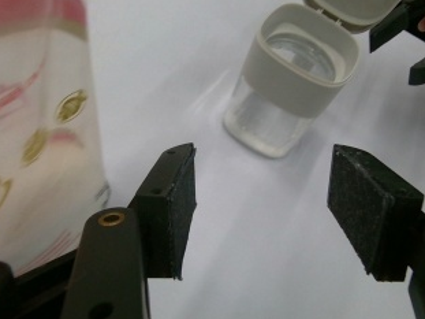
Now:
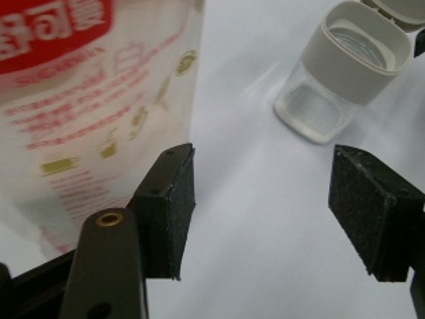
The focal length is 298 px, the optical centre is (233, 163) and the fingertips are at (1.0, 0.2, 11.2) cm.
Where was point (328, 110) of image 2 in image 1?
[283, 120]
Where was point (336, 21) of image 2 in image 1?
[279, 26]
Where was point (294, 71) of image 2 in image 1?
[238, 85]
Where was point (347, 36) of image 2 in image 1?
[293, 40]
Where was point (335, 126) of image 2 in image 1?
[290, 139]
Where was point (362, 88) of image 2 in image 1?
[310, 100]
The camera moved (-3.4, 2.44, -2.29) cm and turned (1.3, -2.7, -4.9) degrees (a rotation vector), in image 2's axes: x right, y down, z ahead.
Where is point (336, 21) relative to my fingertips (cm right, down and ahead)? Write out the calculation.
Same point in image 1: (279, 26)
Lens distortion: small
With the camera's turn undone = (279, 26) rotated by (-1.3, 2.7, 4.9) degrees = (304, 38)
Disparity in x = 304 - 336 = -32 px
Pixels from centre = 304 - 233 = 71 px
Depth = (focal length * move right - pixels from centre * move ahead) / disparity = (298 * (-3.4) - 71 * (-2.29)) / (-32) = (-1013.2 - (-162.59)) / (-32) = -850.61 / (-32) = 26.6 cm
Right of the camera ~ 9.3 cm
Down from the camera ~ -12.7 cm
From the fingertips = (right, down, depth) - fingertips = (9.3, -12.7, 26.6) - (1.0, 0.2, 11.2) = (8.3, -12.9, 15.4) cm
Between the fingers? no
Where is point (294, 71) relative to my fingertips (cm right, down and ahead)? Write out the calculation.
Same point in image 1: (238, 85)
Lens distortion: small
With the camera's turn undone = (238, 85) rotated by (-1.3, 2.7, 4.9) degrees = (258, 93)
Disparity in x = 258 - 294 = -36 px
Pixels from centre = 258 - 233 = 25 px
Depth = (focal length * move right - pixels from centre * move ahead) / disparity = (298 * (-3.4) - 25 * (-2.29)) / (-36) = (-1013.2 - (-57.25)) / (-36) = -955.95 / (-36) = 26.6 cm
Right of the camera = (x - centre x) * depth / focal length = (294 - 233) * 26.6 / 298 = 5.4 cm
Down from the camera = (y - centre y) * depth / focal length = (71 - 163) * 26.6 / 298 = -8.2 cm
From the fingertips = (right, down, depth) - fingertips = (5.4, -8.2, 26.6) - (1.0, 0.2, 11.2) = (4.4, -8.4, 15.4) cm
Between the fingers? no
